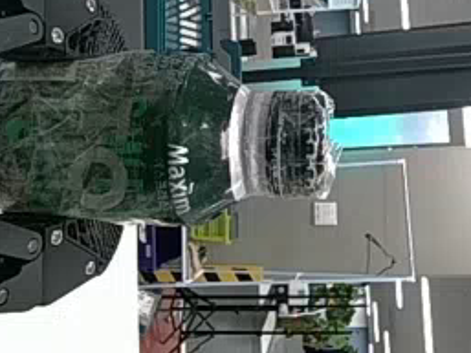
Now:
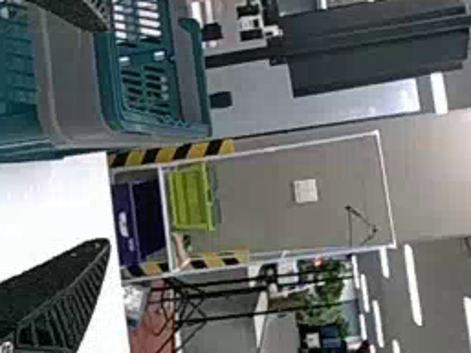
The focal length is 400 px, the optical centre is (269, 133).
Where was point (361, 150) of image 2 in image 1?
[386, 178]
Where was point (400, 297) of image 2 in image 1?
[413, 331]
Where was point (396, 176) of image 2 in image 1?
[420, 207]
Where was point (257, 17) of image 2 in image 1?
[290, 33]
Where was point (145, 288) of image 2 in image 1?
[156, 294]
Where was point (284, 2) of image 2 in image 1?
[319, 21]
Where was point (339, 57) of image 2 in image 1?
[372, 83]
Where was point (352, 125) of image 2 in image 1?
[378, 151]
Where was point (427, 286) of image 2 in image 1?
[443, 323]
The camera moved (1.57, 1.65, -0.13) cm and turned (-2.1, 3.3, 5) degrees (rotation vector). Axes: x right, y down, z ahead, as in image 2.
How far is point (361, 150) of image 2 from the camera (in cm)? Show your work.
Match in image 1: (386, 178)
Lens distortion: small
Without the rotation = (386, 178) rotated by (2.1, -3.3, -5) degrees = (364, 153)
Shift in x = 364 − 361 = 3 px, too small to triangulate
Depth by eye ≈ 220.1 cm
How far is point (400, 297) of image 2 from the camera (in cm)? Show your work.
Match in image 1: (413, 331)
Lens distortion: small
Without the rotation = (413, 331) rotated by (2.1, -3.3, -5) degrees = (401, 298)
Shift in x = 401 − 400 = 1 px, too small to triangulate
Depth by eye ≈ 458.9 cm
